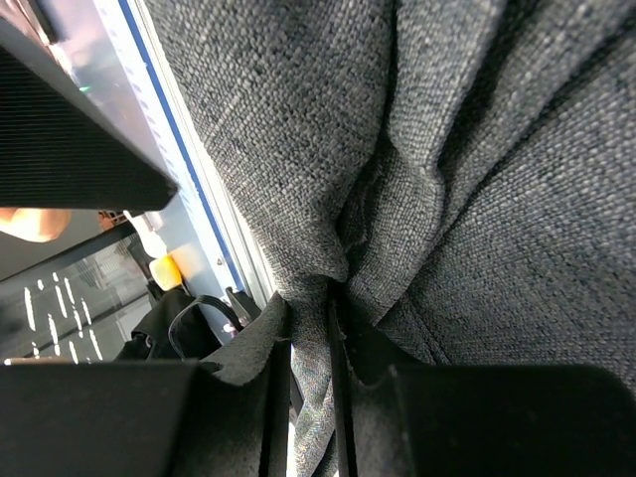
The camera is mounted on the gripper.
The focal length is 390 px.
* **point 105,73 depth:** 0.332m
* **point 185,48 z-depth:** 0.069m
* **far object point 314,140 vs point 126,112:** point 126,112
